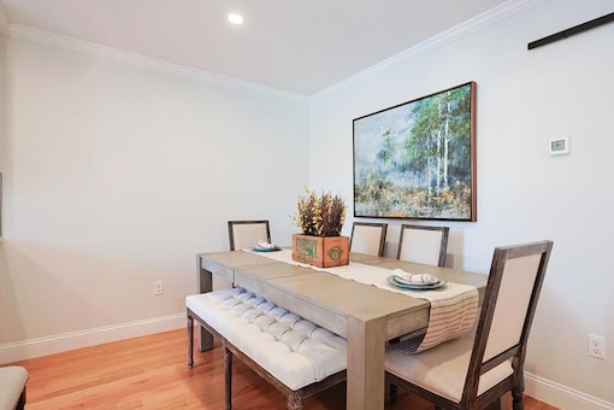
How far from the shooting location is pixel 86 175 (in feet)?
9.42

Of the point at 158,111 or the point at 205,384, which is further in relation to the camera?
the point at 158,111

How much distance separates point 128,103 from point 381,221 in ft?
7.92

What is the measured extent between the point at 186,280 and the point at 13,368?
2007 mm

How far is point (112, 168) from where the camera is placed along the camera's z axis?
2.97 meters

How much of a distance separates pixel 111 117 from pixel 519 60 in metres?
3.08

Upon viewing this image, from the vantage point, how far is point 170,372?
2369 mm

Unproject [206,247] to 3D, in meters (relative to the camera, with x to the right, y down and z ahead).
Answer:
(-0.96, 0.42, 3.36)

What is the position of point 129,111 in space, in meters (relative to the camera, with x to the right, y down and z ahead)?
(-1.49, -0.79, 3.04)

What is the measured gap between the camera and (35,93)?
2719 millimetres

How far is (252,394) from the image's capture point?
2043 millimetres

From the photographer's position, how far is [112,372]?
94.6 inches

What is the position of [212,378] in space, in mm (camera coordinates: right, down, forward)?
(-613, 1145, 2259)

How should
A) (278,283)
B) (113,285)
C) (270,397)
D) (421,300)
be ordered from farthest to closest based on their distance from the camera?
(113,285), (270,397), (278,283), (421,300)

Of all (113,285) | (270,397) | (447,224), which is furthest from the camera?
(113,285)

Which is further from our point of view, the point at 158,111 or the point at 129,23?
the point at 158,111

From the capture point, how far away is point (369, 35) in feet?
8.32

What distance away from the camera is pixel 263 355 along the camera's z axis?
1.50 metres

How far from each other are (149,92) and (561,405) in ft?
12.4

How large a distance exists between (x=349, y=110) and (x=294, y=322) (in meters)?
2.33

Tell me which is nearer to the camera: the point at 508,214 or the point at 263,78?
the point at 508,214

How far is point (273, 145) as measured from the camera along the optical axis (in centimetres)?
380

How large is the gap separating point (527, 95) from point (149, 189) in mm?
3001
